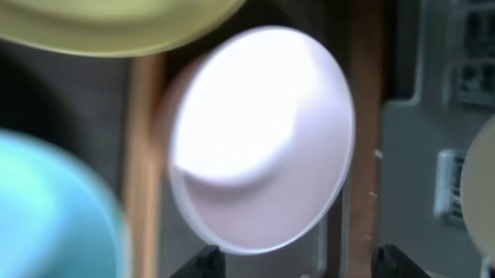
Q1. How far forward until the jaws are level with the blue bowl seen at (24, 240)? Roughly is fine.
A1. 6 centimeters.

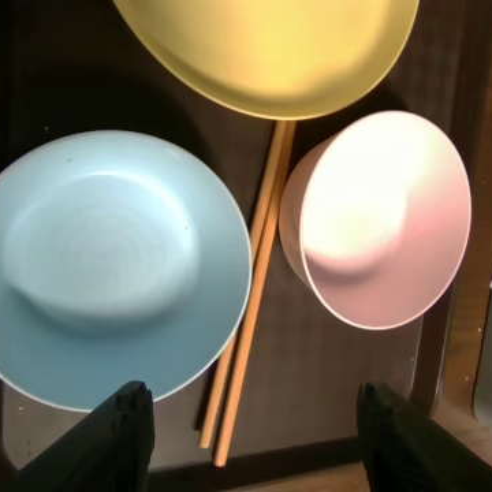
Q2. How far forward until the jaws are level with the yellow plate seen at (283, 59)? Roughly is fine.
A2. 19 centimeters.

